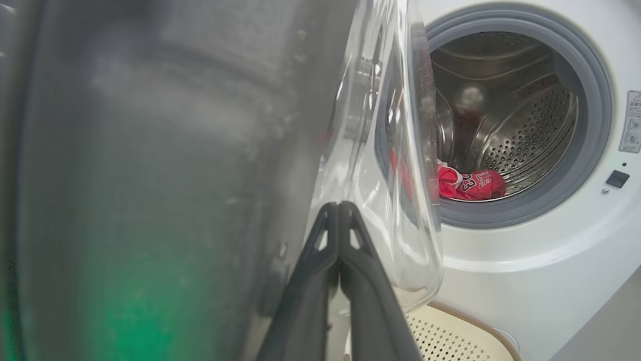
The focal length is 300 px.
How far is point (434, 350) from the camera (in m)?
0.59
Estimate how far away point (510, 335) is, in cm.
53.3
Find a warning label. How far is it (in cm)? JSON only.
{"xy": [638, 99], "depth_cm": 36.0}
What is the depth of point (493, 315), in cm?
53.4
